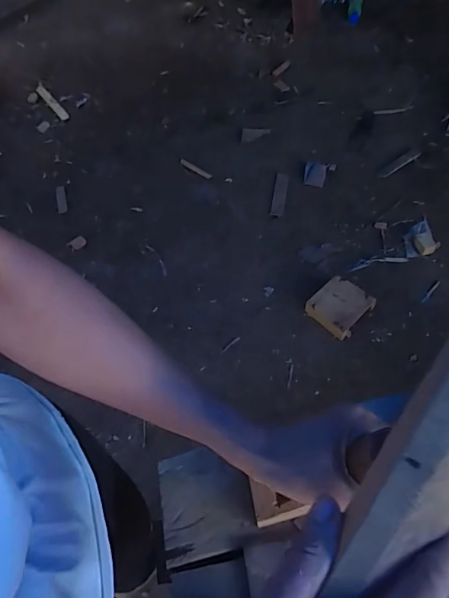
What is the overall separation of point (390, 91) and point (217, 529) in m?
1.966

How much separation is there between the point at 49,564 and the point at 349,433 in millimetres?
216

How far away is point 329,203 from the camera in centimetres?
161.5

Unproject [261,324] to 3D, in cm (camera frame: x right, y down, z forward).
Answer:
(11.9, 7.9, 139.3)

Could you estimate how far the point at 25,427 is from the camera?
1.160 feet

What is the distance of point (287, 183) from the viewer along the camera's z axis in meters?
1.663

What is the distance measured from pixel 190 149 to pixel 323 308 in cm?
91.3

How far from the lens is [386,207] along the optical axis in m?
1.578

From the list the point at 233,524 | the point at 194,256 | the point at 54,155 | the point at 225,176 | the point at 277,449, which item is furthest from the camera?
the point at 54,155

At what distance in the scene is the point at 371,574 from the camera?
0.679 ft

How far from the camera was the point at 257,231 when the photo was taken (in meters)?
1.562

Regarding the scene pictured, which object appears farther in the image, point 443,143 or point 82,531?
point 443,143

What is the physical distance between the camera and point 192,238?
5.156 feet

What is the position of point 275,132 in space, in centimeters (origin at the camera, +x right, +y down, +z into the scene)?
(21.5, -70.0, 182.0)

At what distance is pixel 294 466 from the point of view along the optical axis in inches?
11.73

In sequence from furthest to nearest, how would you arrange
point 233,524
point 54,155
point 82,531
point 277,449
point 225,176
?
point 54,155
point 225,176
point 233,524
point 82,531
point 277,449

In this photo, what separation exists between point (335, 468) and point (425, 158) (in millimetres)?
1700

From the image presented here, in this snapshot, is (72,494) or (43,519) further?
(72,494)

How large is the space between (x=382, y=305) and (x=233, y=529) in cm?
101.9

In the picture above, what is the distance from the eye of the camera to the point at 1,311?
0.916 ft

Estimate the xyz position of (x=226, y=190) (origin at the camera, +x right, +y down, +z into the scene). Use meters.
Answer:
(0.009, -0.414, 1.671)

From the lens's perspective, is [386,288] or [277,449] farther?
[386,288]

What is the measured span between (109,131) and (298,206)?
0.920m
